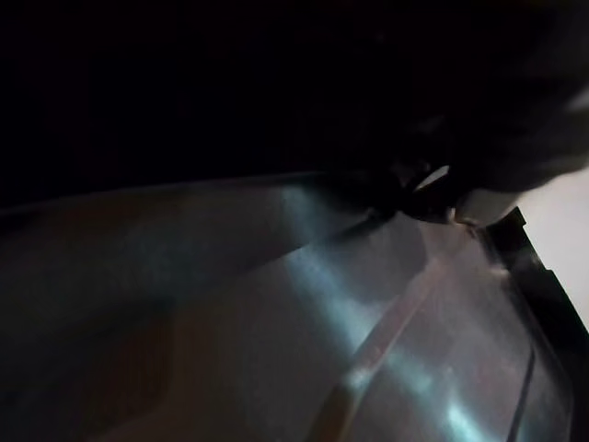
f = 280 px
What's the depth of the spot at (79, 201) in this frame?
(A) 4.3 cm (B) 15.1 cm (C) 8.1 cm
A
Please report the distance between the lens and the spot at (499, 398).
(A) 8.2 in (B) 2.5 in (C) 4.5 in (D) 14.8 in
C
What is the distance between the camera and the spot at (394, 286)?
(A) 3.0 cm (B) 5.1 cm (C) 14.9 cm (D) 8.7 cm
D
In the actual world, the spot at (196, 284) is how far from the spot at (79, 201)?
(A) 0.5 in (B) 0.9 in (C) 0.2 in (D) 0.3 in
B
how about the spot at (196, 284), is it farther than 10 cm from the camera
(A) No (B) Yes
A
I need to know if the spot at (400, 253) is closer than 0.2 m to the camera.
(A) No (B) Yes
B
